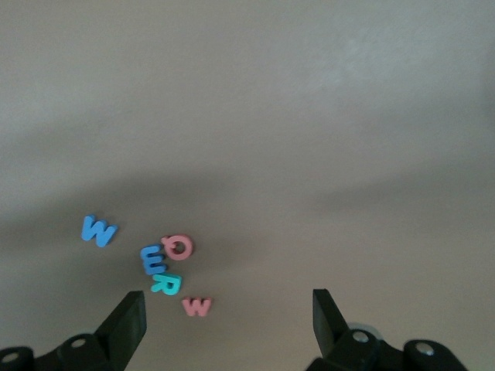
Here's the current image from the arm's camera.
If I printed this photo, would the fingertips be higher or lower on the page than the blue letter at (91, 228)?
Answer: Lower.
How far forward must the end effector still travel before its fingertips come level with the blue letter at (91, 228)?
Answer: Approx. 7.7 inches.
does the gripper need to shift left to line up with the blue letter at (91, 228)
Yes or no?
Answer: Yes
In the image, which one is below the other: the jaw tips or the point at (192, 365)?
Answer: The point at (192, 365).
